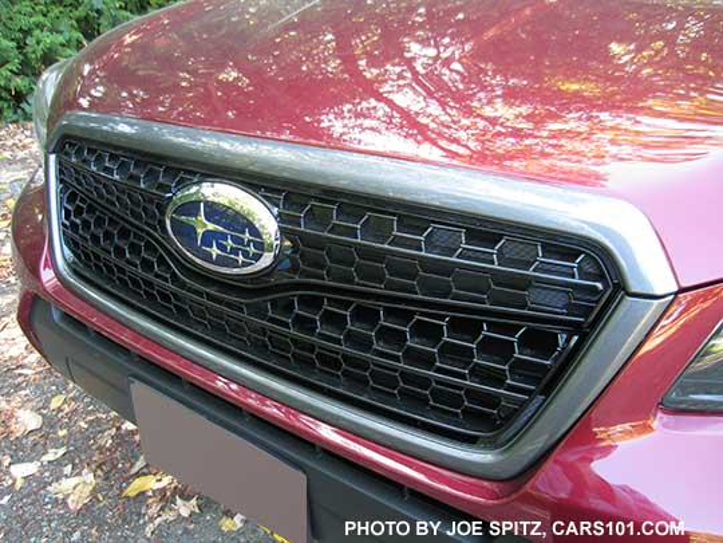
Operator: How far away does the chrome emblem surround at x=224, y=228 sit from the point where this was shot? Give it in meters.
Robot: about 0.96 m
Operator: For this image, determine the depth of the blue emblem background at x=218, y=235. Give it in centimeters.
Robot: about 97 cm
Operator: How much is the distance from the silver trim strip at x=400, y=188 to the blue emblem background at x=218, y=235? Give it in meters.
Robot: about 0.19 m
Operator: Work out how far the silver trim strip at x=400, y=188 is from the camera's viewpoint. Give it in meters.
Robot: about 0.88 m
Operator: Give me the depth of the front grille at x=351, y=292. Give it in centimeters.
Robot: about 93 cm
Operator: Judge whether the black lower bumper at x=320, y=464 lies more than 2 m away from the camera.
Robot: no
